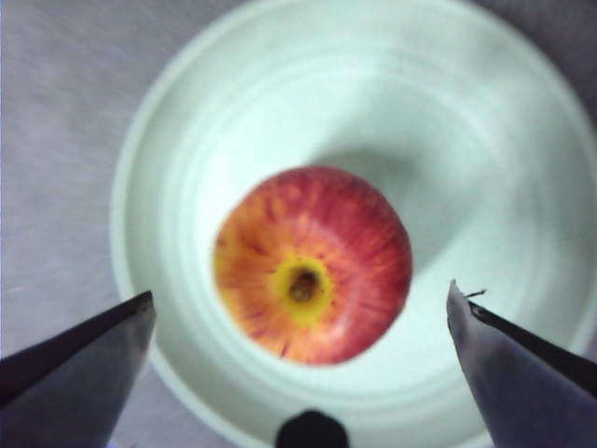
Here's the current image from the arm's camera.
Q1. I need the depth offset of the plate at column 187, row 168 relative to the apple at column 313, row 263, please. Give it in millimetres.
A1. 74 millimeters

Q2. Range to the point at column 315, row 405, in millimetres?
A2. 202 millimeters

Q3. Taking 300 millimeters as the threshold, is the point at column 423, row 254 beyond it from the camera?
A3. no

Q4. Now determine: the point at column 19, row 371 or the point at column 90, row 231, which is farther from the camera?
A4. the point at column 90, row 231

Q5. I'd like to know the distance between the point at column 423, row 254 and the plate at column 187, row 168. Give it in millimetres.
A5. 118 millimeters

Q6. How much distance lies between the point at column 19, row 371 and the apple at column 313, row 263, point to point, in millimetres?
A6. 77 millimeters

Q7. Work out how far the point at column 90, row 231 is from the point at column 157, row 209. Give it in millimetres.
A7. 42 millimeters

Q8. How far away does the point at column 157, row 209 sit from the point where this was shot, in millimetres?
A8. 204 millimeters

